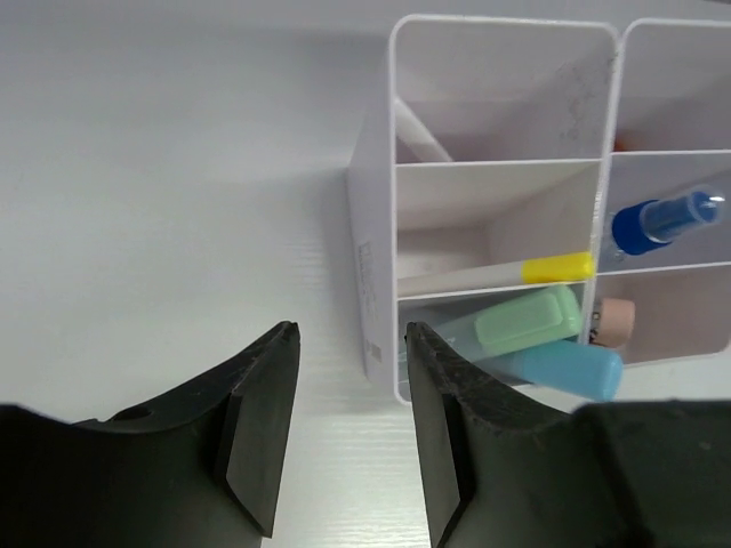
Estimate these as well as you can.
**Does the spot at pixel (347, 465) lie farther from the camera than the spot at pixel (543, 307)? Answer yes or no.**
yes

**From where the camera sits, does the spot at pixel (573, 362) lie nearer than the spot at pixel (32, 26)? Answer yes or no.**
yes

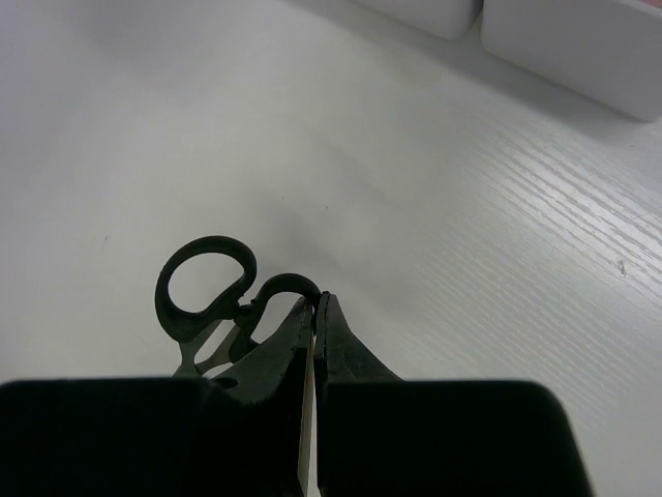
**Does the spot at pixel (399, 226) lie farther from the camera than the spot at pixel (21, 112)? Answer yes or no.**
no

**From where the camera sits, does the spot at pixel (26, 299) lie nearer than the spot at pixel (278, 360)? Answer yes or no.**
no

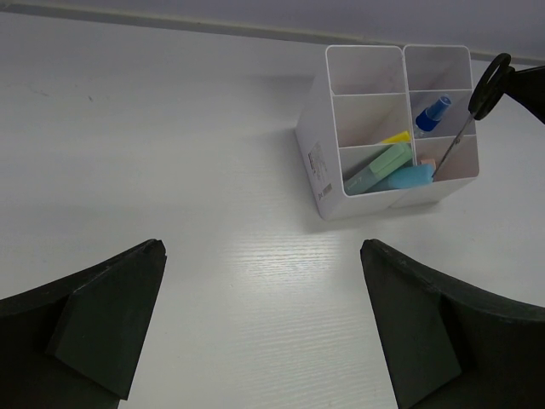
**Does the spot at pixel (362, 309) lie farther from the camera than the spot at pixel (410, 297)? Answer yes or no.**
yes

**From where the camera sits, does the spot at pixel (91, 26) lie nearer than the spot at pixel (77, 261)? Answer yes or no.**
no

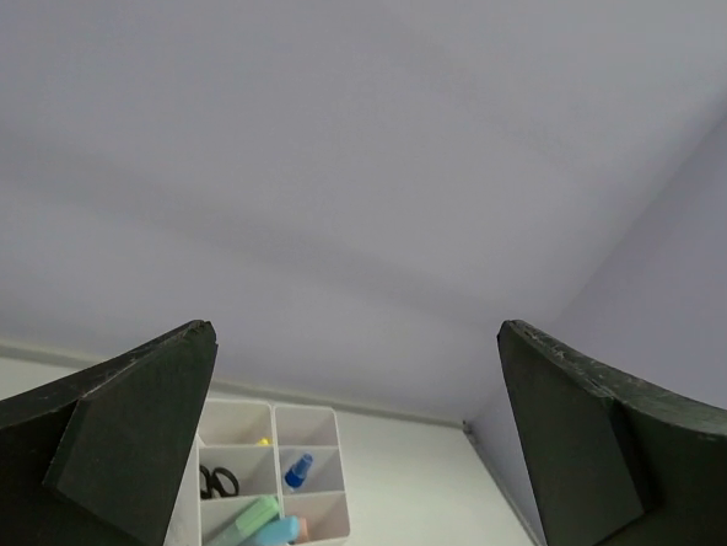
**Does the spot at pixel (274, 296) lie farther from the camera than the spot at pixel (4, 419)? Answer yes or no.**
yes

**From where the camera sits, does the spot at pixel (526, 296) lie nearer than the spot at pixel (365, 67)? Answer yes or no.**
no

